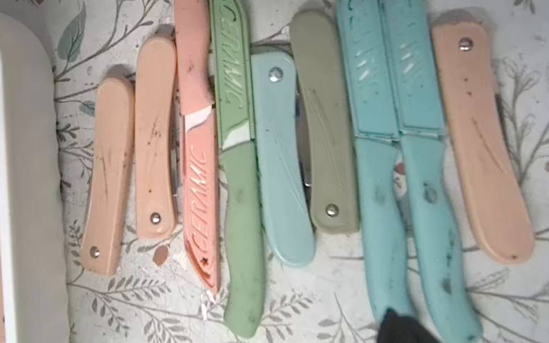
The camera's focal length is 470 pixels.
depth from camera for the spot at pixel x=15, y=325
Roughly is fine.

Around 200 mm.

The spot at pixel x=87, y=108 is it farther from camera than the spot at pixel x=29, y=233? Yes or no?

Yes.

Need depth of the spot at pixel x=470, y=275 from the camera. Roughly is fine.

Around 243 mm.

